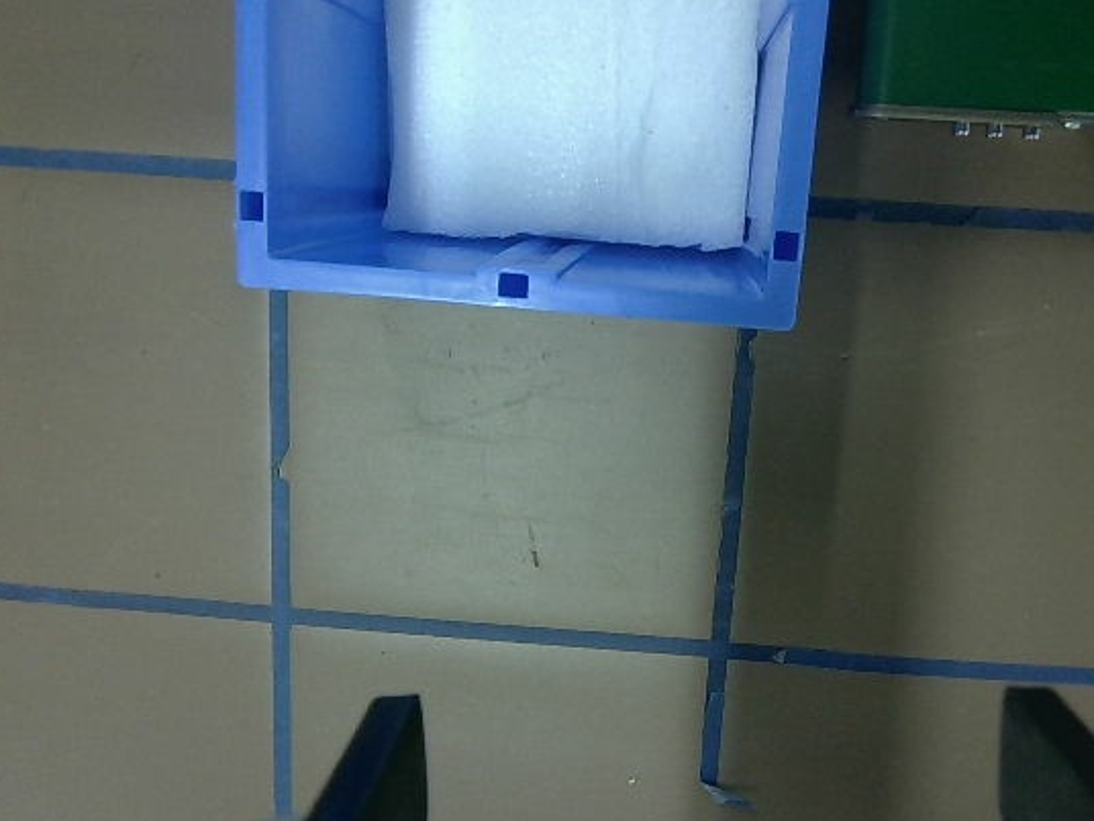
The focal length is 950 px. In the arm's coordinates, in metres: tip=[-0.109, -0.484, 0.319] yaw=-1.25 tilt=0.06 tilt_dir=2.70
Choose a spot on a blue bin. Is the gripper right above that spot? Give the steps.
Blue bin: at (311, 35)
Going straight down, the gripper lands at: (686, 389)
Error right in the picture ~ -0.140 m
Error up in the picture ~ 0.157 m
Picture right, in the arm's axes = (cos(yaw), sin(yaw)) = (cos(-1.25), sin(-1.25)) = (0.315, -0.949)
Picture up, in the arm's axes = (-sin(yaw), cos(yaw)) = (0.949, 0.315)
Move = error right * picture right + error up * picture up = -0.140 * (0.315, -0.949) + 0.157 * (0.949, 0.315) = (0.105, 0.182) m
Goal = tip + move = (-0.109, -0.484) + (0.105, 0.182) = (-0.004, -0.302) m
Length of the move = sqrt(0.105**2 + 0.182**2) = 0.210 m
Lined up (within 0.02 m)? 0.210 >= 0.02, so no
